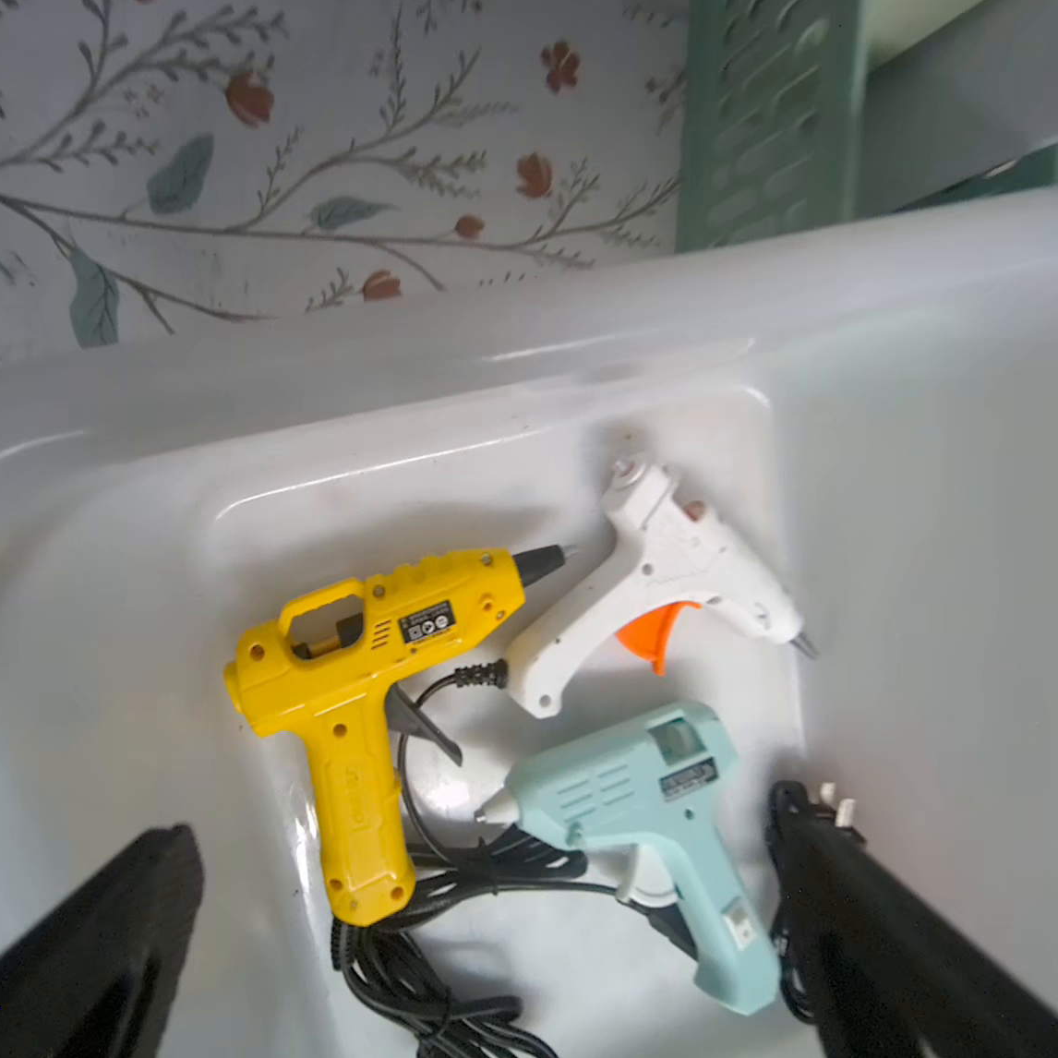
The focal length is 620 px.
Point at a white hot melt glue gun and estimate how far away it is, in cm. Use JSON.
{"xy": [681, 563], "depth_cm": 25.0}
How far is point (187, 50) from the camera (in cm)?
20.9
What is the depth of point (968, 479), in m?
0.21
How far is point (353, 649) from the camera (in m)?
0.22
